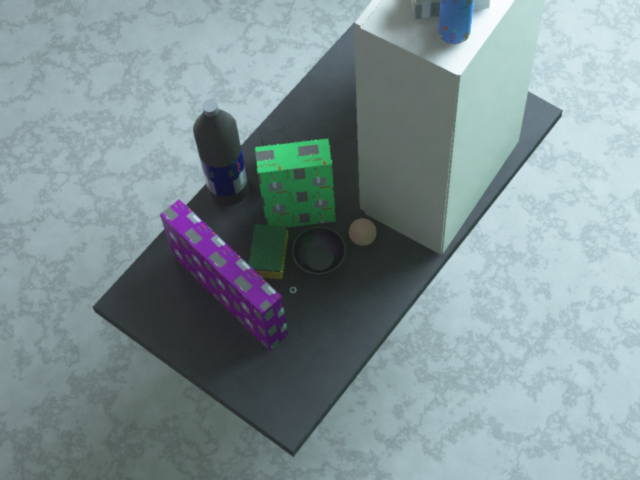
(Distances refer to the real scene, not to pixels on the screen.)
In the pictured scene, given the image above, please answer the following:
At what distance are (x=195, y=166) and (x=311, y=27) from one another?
592 mm

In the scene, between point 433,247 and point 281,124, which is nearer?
point 433,247

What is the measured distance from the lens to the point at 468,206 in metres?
2.430

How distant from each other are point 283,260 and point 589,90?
1.413 metres

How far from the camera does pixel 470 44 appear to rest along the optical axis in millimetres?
1917

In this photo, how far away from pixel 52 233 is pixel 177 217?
1.092 metres

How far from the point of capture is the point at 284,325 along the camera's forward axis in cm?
231.2

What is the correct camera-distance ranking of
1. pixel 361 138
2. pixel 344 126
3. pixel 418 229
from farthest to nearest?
pixel 344 126 > pixel 418 229 > pixel 361 138

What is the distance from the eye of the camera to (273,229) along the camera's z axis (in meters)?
2.436

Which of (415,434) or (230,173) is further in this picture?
(415,434)

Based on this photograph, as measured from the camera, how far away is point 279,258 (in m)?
2.403

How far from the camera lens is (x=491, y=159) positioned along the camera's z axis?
2405mm

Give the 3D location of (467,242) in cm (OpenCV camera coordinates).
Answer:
(40.3, 0.7, 320.8)

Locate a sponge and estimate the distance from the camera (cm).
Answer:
(268,250), 241.3 cm

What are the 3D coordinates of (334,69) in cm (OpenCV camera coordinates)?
(3.3, -38.9, 267.3)

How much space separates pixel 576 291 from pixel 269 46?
1.189 metres

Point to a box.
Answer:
[296,183]

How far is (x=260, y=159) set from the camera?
229.5 cm

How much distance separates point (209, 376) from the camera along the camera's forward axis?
2.329 metres
